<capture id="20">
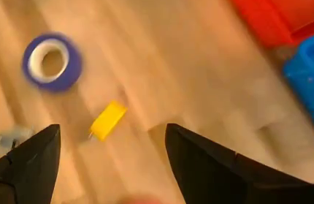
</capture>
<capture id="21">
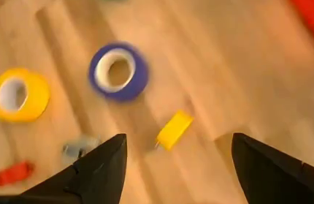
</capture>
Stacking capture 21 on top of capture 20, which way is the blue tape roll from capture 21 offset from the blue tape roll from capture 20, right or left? Right
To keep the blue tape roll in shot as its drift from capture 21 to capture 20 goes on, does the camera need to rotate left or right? Left
